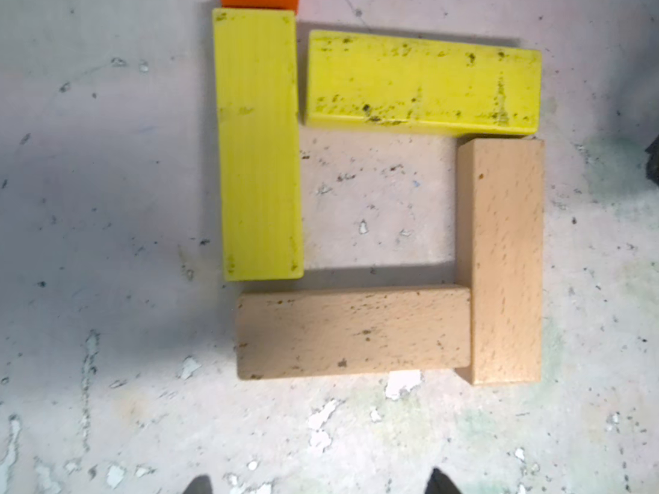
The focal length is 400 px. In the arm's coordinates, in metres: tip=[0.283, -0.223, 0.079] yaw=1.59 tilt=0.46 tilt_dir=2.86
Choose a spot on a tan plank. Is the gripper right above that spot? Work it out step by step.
Tan plank: pixel (321, 330)
Going straight down, the gripper lands at: (295, 379)
Error right in the picture ≈ 0.008 m
Error up in the picture ≈ 0.021 m
Picture right, in the arm's axes = (cos(yaw), sin(yaw)) = (cos(1.59), sin(1.59)) = (-0.019, 1.000)
Picture up, in the arm's axes = (-sin(yaw), cos(yaw)) = (-1.000, -0.019)
Move = error right * picture right + error up * picture up = 0.008 * (-0.019, 1.000) + 0.021 * (-1.000, -0.019) = (-0.021, 0.008) m
Goal = tip + move = (0.283, -0.223) + (-0.021, 0.008) = (0.262, -0.215) m
Length of the move = sqrt((-0.021)^2 + 0.008^2) = 0.022 m
Lined up (within 0.02 m)? 0.022 >= 0.02, so no
